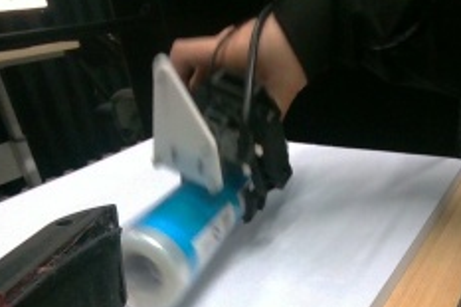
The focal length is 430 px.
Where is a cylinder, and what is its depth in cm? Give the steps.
Position in the image: (171, 240)
Opposite edges: (149, 213), (211, 259)
Span in the image = √((211 - 149)² + (259 - 213)²) = 77 px
Actual span ≈ 5.4 cm
Distance = focal length · actual span / span in the image = 430 · 5.4 / 77 = 30.2 cm
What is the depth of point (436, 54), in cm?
33.1
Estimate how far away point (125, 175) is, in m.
0.59
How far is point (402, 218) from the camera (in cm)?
42.0
